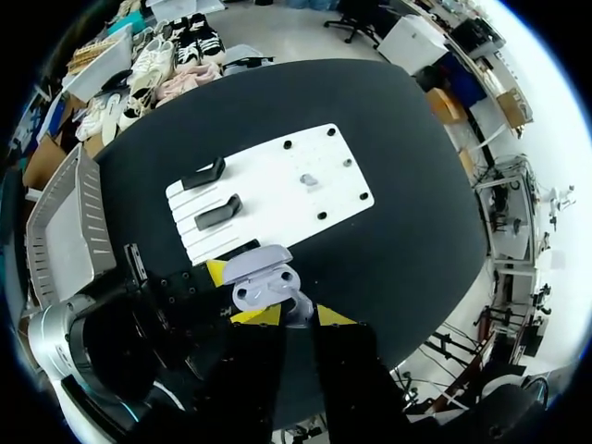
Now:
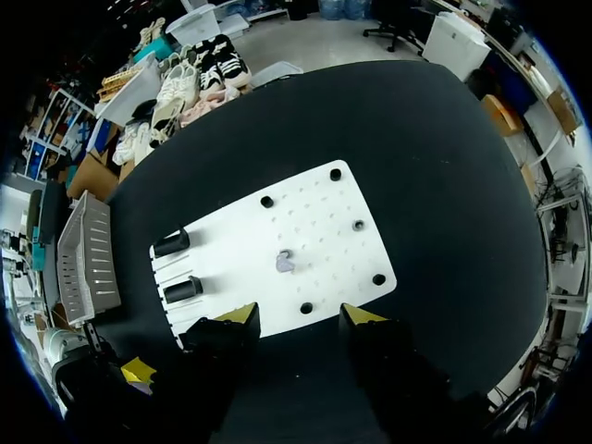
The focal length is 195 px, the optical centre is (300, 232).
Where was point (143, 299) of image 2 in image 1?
[149, 247]
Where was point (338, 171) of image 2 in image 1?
[333, 130]
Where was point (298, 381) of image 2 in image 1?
[318, 287]
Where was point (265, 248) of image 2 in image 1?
[289, 175]
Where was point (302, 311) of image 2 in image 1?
[320, 217]
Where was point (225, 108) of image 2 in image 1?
[236, 77]
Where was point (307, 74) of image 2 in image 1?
[302, 62]
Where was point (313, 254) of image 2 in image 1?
[321, 179]
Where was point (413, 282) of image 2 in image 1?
[384, 202]
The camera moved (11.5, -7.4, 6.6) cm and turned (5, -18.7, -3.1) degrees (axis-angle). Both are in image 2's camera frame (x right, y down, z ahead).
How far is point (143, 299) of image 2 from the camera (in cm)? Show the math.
Match in image 1: (149, 247)
Lens distortion: too large to triangulate
Estimated depth ≈ 23.1 cm
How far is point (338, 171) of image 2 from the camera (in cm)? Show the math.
Match in image 1: (333, 130)
Lens distortion: too large to triangulate
Estimated depth ≈ 20.0 cm
